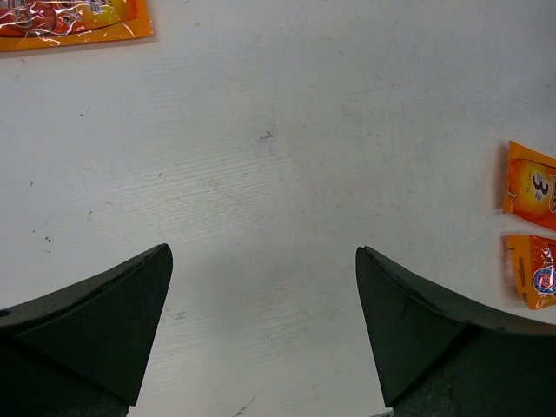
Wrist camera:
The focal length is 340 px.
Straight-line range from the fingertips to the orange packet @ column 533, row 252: 32.3 centimetres.
